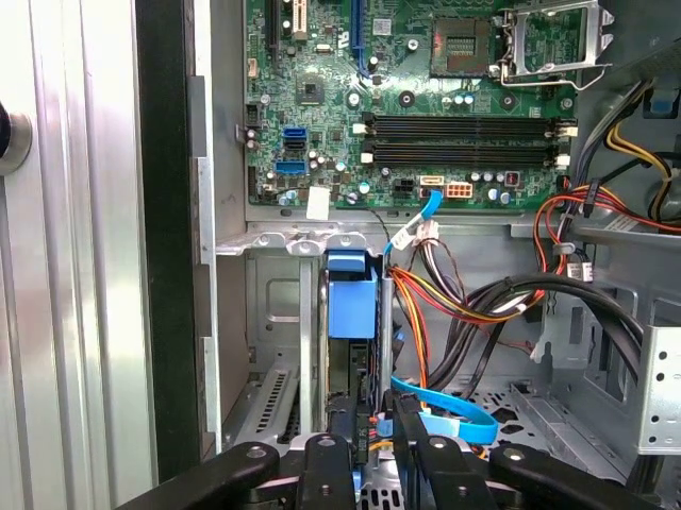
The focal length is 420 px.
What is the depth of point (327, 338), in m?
0.198
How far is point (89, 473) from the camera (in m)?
0.377
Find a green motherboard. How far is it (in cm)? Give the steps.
Location: (377, 105)
Edge pixels: (246, 101), (574, 106)
Apparent size = √((574 − 246)² + (106 − 101)²) = 328 px
True size ≈ 24.4 cm
Depth = focal length × true size ÷ apparent size = 420 × 24.4 ÷ 328 = 31.2 cm
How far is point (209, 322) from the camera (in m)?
0.183
